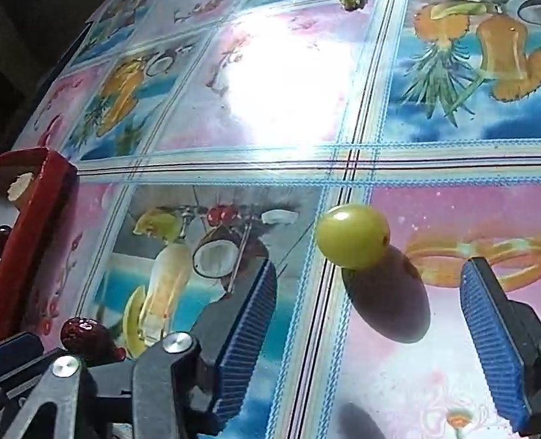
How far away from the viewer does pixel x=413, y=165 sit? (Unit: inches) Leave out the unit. 6.0
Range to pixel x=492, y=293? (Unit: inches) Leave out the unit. 3.4
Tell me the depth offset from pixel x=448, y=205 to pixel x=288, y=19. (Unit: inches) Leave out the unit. 4.5
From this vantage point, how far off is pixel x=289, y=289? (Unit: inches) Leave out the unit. 6.0
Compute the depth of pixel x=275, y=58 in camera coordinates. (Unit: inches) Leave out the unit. 9.2
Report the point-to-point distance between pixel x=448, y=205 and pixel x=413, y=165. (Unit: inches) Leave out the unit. 1.0
